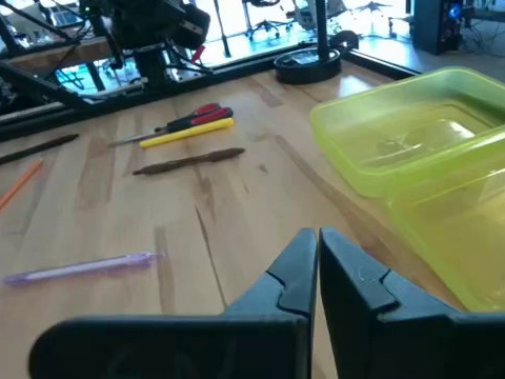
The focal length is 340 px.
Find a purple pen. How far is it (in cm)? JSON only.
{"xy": [139, 259], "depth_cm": 29.1}
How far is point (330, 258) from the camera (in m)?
0.086
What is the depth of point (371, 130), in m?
0.425
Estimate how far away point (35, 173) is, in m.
0.476
